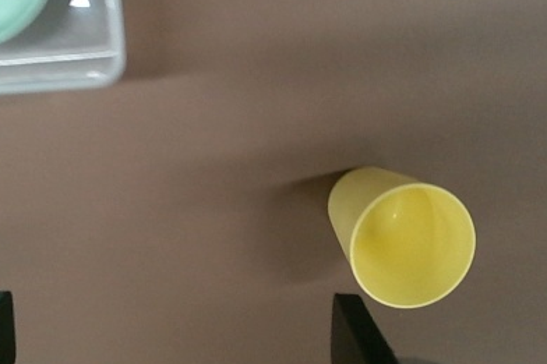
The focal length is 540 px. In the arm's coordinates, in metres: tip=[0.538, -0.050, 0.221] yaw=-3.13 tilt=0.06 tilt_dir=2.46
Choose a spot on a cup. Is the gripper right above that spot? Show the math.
Cup: pixel (405, 233)
Going straight down, the gripper lands at: (177, 170)
Gap right in the picture ≈ 0.157 m
Gap up in the picture ≈ -0.045 m
Picture right, in the arm's axes = (cos(yaw), sin(yaw)) = (cos(-3.13), sin(-3.13)) = (-1.000, -0.012)
Picture up, in the arm's axes = (-sin(yaw), cos(yaw)) = (0.012, -1.000)
Move = gap right · picture right + gap up · picture up = 0.157 · (-1.000, -0.012) + (-0.045) · (0.012, -1.000) = (-0.158, 0.043) m
New position = tip + move = (0.538, -0.050) + (-0.158, 0.043) = (0.380, -0.007) m
Length of the move = √((-0.158)² + 0.043²) = 0.164 m
Lined up (within 0.02 m)? 0.164 ≥ 0.02, so no
